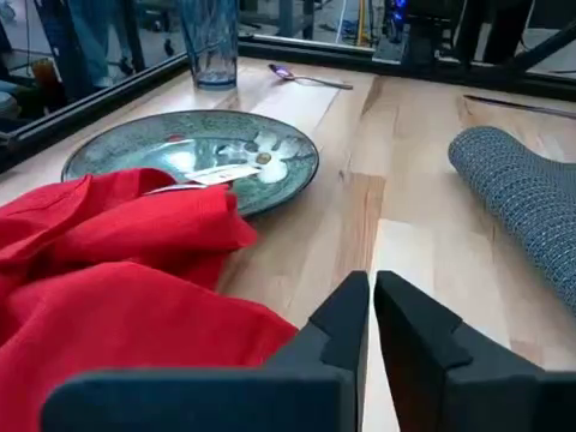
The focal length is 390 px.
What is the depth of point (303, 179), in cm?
32.2
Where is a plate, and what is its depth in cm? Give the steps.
Position in the image: (185, 142)
Opposite edges: (97, 135), (312, 177)
Span in pixels = √((312 − 97)² + (177 − 135)²) = 219 px
Real span ≈ 19.9 cm
Distance = focal length × real span ÷ span in pixels = 390 × 19.9 ÷ 219 = 35.4 cm
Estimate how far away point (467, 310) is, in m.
0.251
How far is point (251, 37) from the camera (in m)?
0.764
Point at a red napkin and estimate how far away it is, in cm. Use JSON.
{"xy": [108, 277], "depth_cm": 19.0}
